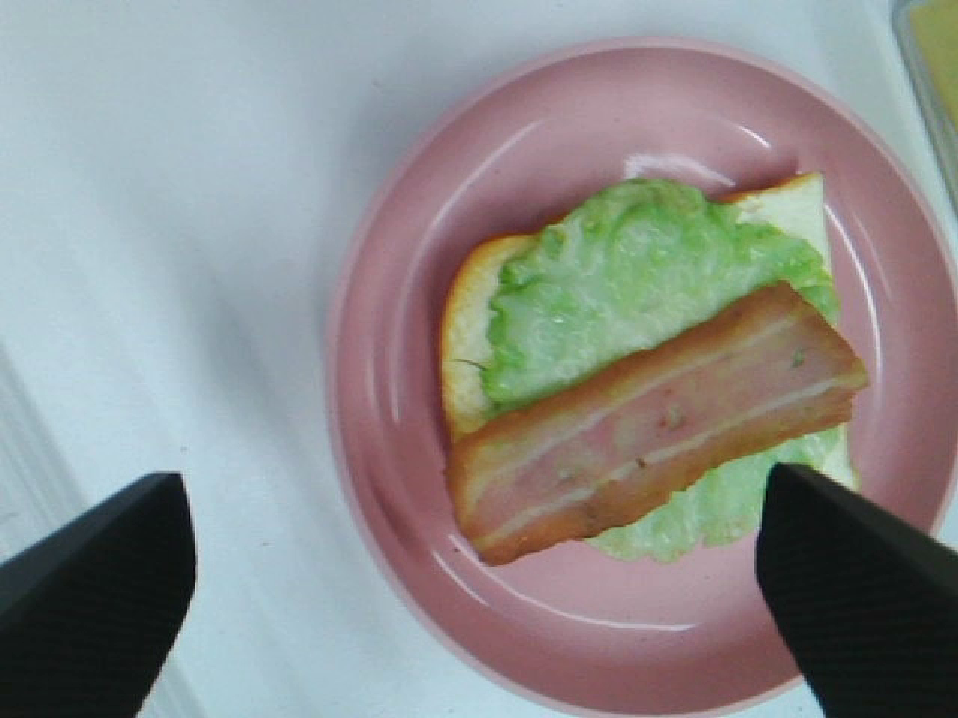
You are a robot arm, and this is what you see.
- Euclidean distance to the plate at <584, 631> from fingertips (m): 0.150
- the bacon strip at <574, 464> left/right of gripper: right
- the bacon strip at <574, 464> forward offset from fingertips along the approach axis (m): 0.087
